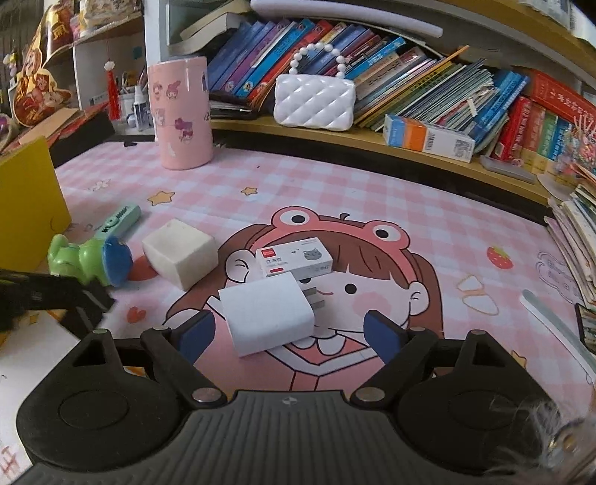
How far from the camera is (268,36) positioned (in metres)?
0.39

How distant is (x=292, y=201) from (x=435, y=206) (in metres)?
0.19

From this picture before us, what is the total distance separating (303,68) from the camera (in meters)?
0.38

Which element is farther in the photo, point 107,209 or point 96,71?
point 96,71

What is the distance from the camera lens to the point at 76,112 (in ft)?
1.59

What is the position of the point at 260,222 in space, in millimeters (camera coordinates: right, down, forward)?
(-28, -26, 280)

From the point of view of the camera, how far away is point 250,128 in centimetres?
44.1

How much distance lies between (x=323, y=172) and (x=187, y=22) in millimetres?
435

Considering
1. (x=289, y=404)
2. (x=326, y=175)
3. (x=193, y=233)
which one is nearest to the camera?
(x=289, y=404)

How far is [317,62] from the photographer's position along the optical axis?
373 millimetres

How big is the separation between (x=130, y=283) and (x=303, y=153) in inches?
13.39

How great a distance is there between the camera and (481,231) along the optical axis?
287 mm

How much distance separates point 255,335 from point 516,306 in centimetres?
24.1

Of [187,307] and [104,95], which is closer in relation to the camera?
[187,307]

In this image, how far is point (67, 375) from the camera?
50mm

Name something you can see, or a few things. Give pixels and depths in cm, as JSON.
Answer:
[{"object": "tall pink round tin", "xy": [181, 112], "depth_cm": 32.8}, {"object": "red label", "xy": [268, 252], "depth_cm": 22.2}, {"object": "white square plug charger", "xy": [266, 313], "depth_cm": 16.3}]

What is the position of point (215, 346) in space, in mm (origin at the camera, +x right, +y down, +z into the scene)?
(-47, 65, 170)

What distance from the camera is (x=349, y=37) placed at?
353mm
